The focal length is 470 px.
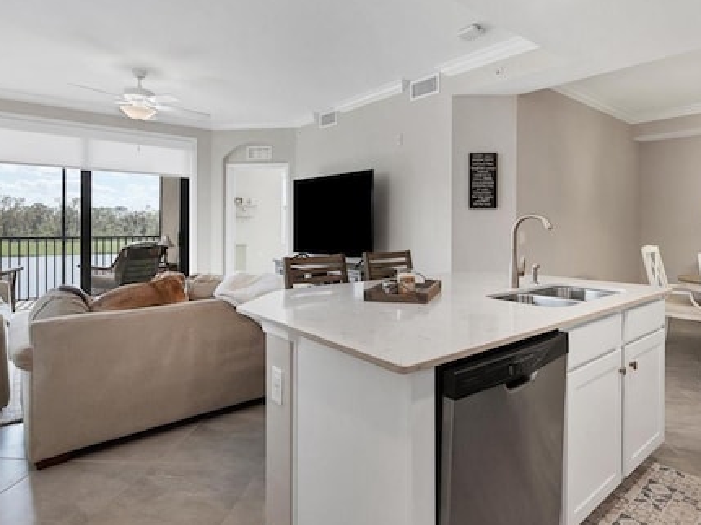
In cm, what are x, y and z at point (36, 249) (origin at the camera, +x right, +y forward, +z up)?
(-398, 657, 20)

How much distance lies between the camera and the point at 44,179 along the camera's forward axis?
6280mm

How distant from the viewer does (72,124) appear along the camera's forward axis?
6.15 m

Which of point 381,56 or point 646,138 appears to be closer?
point 381,56

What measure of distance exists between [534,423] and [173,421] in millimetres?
2295

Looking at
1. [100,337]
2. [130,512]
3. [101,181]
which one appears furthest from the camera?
[101,181]

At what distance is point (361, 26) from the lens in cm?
345

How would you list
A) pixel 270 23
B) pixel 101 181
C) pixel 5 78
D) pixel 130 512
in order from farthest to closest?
pixel 101 181
pixel 5 78
pixel 270 23
pixel 130 512

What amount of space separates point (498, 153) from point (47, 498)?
3.94 meters

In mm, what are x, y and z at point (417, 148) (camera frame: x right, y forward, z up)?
(701, 4723, 1180)

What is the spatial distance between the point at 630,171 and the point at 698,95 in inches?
50.5

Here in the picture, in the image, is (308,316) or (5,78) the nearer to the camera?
(308,316)

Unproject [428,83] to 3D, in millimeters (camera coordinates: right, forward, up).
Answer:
(786, 4497, 1783)

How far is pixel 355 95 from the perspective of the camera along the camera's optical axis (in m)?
5.36

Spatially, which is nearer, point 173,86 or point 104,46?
point 104,46

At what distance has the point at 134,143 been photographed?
6.64 metres

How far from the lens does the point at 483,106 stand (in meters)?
4.26

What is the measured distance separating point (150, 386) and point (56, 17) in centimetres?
273

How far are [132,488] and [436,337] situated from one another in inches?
71.3

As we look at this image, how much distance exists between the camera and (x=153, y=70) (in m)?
4.70

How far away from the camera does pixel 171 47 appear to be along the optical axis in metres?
4.06

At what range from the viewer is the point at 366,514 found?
1358mm

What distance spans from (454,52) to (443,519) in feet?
12.2
